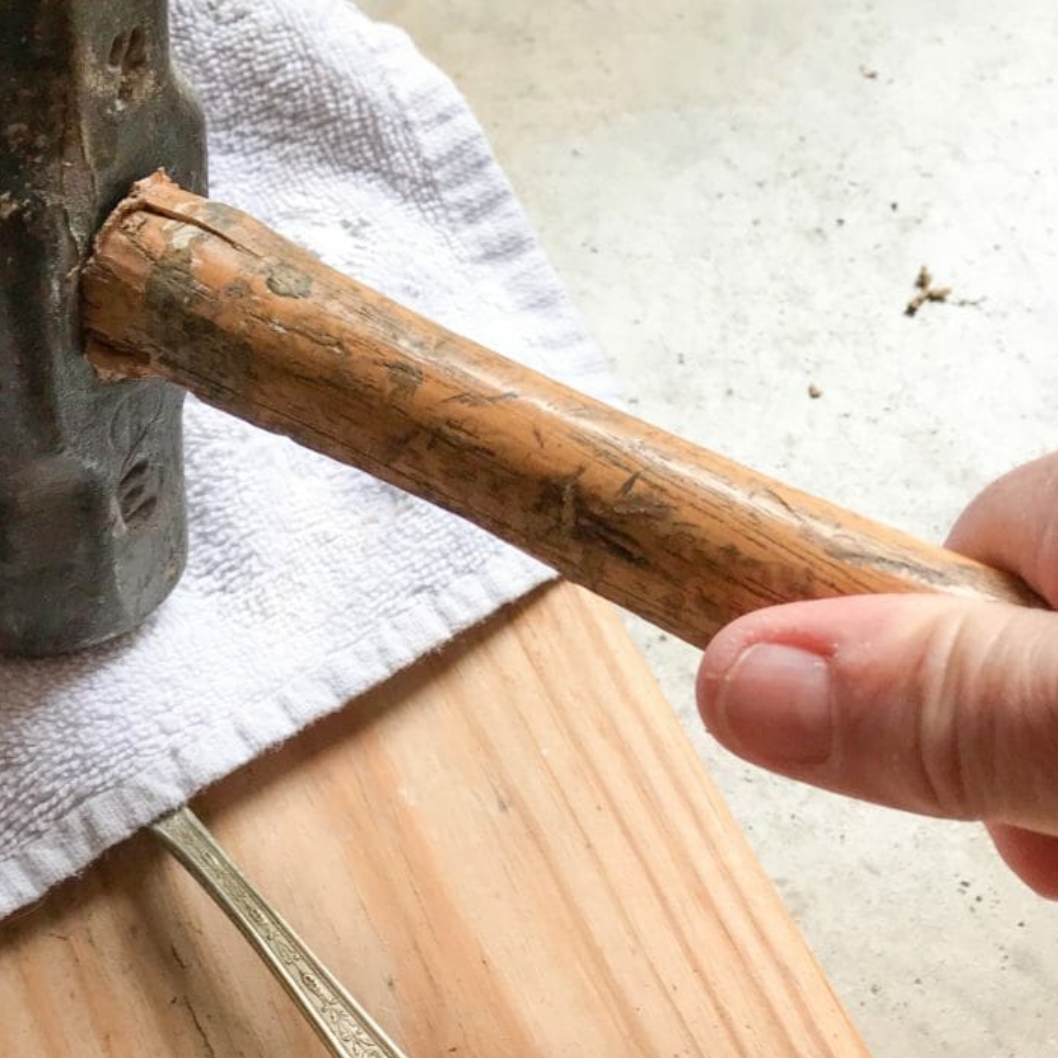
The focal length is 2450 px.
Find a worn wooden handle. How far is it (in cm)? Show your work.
Position in the image: (477, 424)
Opposite edges: (91, 261), (1033, 600)
Apparent span = √((1033 − 91)² + (600 − 261)²) = 1001 px
Physical span ≈ 13.4 cm
Depth = focal length × physical span ÷ apparent span = 2450 × 13.4 ÷ 1001 = 32.8 cm
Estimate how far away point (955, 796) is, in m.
0.306
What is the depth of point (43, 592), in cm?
38.2
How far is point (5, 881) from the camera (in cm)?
38.1
